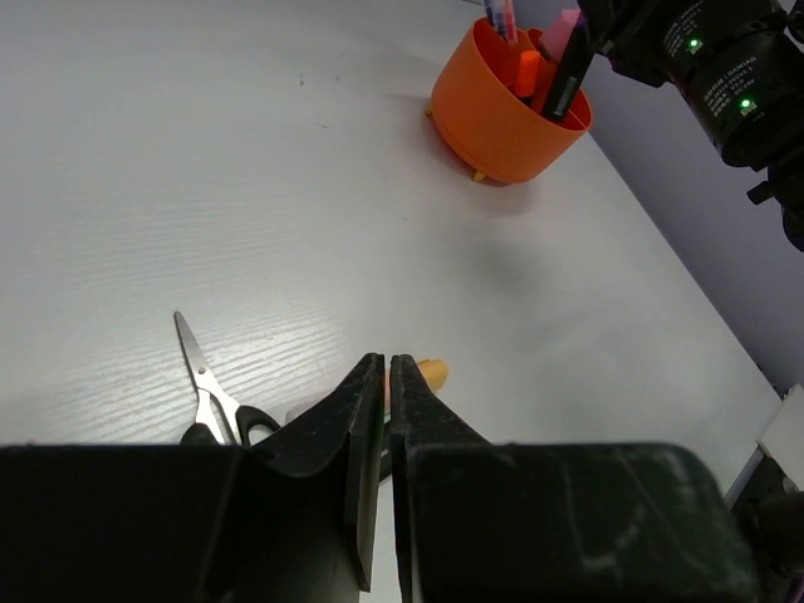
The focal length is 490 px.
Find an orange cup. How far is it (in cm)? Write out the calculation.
Location: (495, 132)
Endpoints: (459, 44), (552, 162)
Span in pixels = √((552 - 459)² + (162 - 44)²) = 150 px
Actual span ≈ 14.0 cm
Distance from the camera = focal length × actual span / span in pixels = 490 × 14.0 / 150 = 45.7 cm
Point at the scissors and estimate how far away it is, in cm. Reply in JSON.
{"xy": [241, 420], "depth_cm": 26.3}
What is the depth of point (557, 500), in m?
0.032
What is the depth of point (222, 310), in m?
0.292
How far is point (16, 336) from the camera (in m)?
0.232
